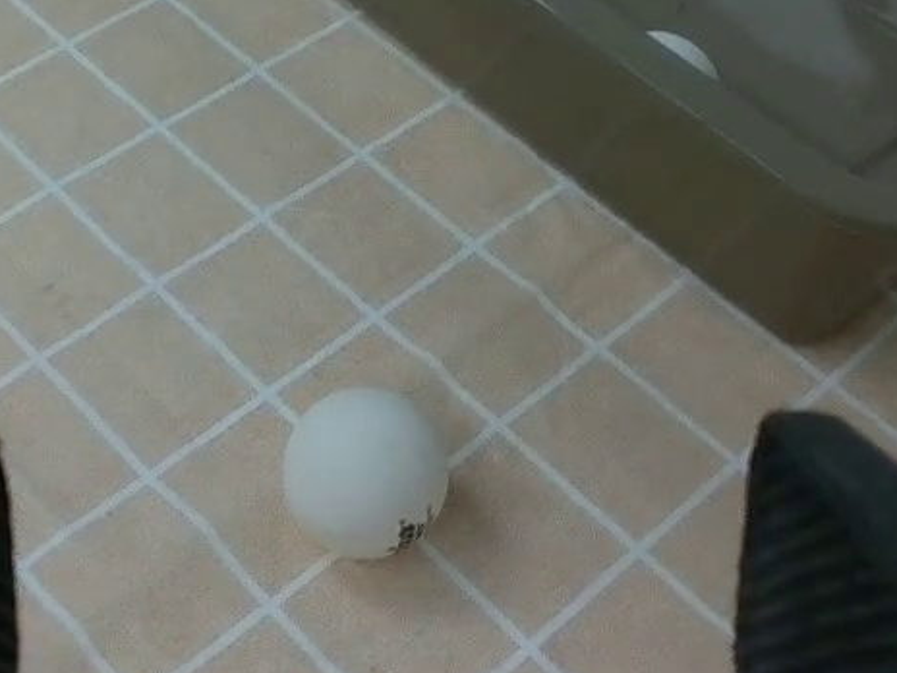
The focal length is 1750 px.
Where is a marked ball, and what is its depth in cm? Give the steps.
Location: (368, 470)
Edge pixels: (365, 387), (365, 559)
Apparent span = 559 - 387 = 172 px
Real span ≈ 4.0 cm
Depth = focal length · real span / apparent span = 1750 · 4.0 / 172 = 40.7 cm
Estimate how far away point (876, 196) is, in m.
0.399
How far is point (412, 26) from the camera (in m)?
0.541
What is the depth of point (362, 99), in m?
0.542
